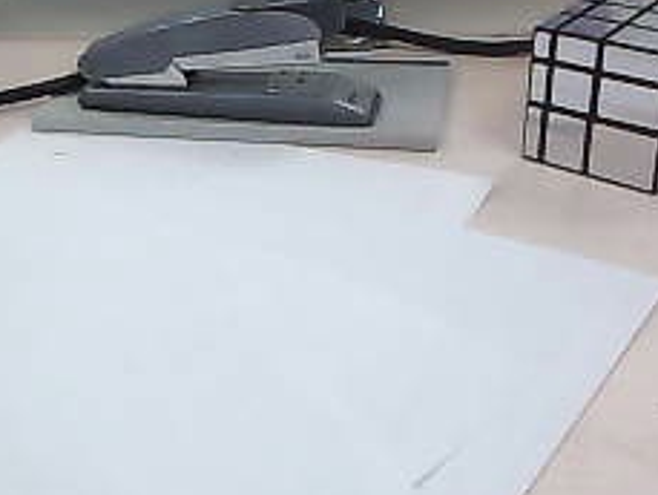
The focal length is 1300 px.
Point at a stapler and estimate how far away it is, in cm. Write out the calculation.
Position in the image: (242, 61)
Opposite edges: (227, 119), (230, 4)
Apparent size = √((230 - 227)² + (119 - 4)²) = 115 px
Actual size ≈ 5.0 cm
Distance = focal length × actual size / apparent size = 1300 × 5.0 / 115 = 56.5 cm
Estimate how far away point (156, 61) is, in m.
0.578
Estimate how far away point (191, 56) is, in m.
0.572
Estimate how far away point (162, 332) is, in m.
0.430
